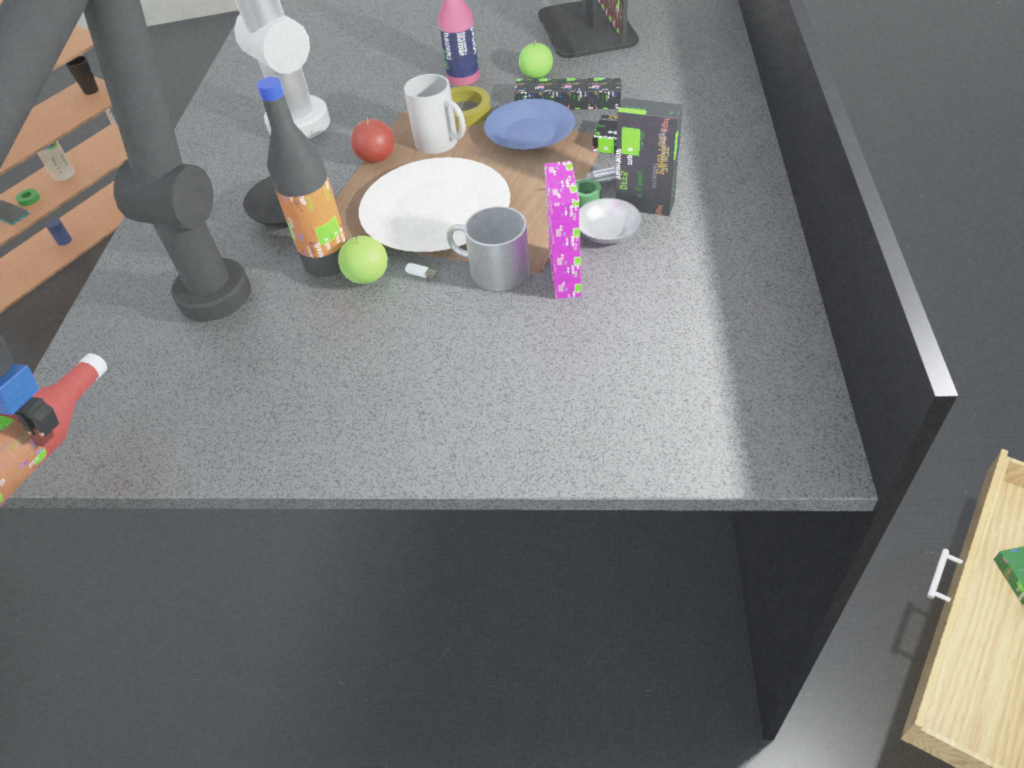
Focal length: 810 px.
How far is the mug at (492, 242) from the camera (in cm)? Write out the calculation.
Physical span ≈ 12.3 cm
Edge pixels: (475, 212), (517, 285)
Span in pixels = √((517 − 475)² + (285 − 212)²) = 84 px
Distance from the camera = focal length × physical span / span in pixels = 810 × 12.3 / 84 = 118.6 cm
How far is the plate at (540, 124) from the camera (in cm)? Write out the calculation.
Physical span ≈ 15.9 cm
Edge pixels: (484, 124), (573, 124)
Span in pixels = 573 − 484 = 89 px
Distance from the camera = focal length × physical span / span in pixels = 810 × 15.9 / 89 = 144.7 cm
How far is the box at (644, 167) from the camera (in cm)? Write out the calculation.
Physical span ≈ 17.2 cm
Edge pixels: (641, 211), (651, 101)
Span in pixels = √((651 − 641)² + (211 − 101)²) = 110 px
Distance from the camera = focal length × physical span / span in pixels = 810 × 17.2 / 110 = 126.7 cm
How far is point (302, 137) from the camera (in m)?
1.10
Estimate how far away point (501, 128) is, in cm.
145.4
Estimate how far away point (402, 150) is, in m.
1.45
